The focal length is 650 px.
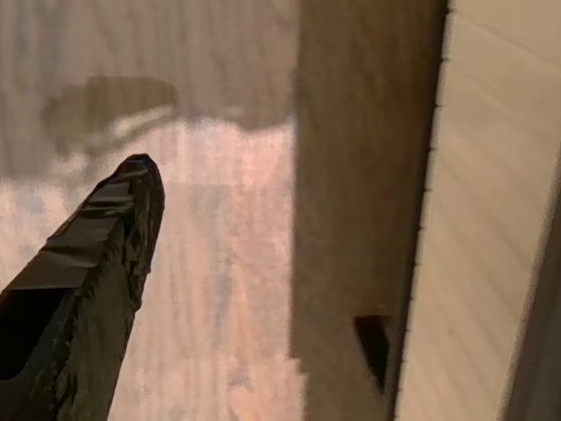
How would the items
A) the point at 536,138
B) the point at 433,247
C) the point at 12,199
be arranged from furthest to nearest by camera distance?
the point at 12,199
the point at 433,247
the point at 536,138

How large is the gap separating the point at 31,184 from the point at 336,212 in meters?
0.194

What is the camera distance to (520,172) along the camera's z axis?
212 millimetres

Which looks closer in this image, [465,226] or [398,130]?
[465,226]

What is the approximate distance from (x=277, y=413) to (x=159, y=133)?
0.246 m

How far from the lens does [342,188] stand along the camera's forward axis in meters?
0.439

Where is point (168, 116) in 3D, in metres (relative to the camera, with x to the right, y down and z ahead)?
(-0.067, -0.056, 0.404)

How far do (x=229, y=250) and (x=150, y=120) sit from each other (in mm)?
103

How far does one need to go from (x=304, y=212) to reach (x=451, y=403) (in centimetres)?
19.0

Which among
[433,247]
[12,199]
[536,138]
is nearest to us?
[536,138]

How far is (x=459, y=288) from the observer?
0.271 meters

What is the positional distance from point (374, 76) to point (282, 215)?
11.1 cm

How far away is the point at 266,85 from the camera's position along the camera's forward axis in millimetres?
402

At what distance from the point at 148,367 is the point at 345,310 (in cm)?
15.0

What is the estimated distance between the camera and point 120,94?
0.396 metres

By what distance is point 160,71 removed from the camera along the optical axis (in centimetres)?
39.2

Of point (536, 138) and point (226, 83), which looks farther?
point (226, 83)

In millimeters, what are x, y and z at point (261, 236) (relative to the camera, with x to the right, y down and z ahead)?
(-12, 18, 446)

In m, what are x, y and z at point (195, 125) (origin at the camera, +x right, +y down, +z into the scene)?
(-0.051, -0.052, 0.408)

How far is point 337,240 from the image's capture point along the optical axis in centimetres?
45.4

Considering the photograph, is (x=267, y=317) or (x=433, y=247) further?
(x=267, y=317)

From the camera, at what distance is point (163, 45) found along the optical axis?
0.386m

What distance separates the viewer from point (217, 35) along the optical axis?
386 mm
